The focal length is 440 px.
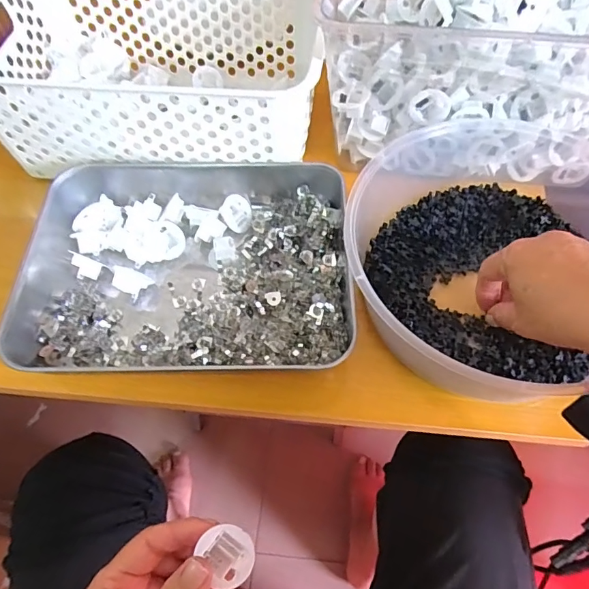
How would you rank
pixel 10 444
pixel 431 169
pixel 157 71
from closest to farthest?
pixel 431 169 → pixel 157 71 → pixel 10 444

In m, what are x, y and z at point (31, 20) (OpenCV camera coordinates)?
(-0.256, -0.264, 0.476)

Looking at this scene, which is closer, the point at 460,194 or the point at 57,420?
the point at 460,194

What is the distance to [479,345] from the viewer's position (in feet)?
1.107

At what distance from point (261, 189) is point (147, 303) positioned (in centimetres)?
15.0

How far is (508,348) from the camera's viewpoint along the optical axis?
0.330 meters

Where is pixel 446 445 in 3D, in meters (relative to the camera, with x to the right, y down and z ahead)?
(0.138, 0.137, 0.378)

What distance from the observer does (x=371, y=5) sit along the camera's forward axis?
0.426 m

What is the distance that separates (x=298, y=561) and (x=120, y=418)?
413mm

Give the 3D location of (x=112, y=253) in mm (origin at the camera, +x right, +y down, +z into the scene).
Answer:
(-162, -34, 407)

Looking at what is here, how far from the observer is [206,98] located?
1.163 feet

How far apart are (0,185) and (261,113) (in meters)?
0.354

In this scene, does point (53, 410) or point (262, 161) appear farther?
point (53, 410)

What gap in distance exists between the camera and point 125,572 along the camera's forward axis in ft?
0.783

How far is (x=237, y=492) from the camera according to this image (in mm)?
770

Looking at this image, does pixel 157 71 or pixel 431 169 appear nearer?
pixel 431 169

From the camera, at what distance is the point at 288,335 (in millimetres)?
349

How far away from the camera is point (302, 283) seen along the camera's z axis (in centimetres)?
37.6

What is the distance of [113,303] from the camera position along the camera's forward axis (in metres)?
0.382

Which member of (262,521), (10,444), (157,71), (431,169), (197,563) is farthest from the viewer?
(10,444)

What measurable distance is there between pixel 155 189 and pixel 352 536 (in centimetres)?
61.3

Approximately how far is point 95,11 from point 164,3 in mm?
75
